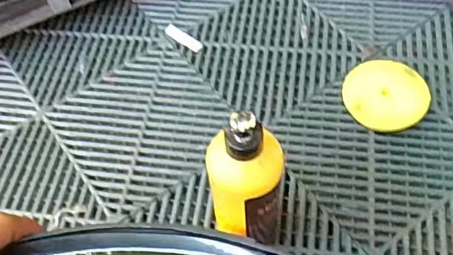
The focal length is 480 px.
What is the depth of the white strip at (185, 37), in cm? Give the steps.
Edge pixels: (165, 27), (201, 49)
Physical size ≈ 5.9 cm
Apparent size = √((201 − 165)² + (49 − 27)²) = 42 px
Depth = focal length × physical size / apparent size = 480 × 5.9 / 42 = 67.4 cm
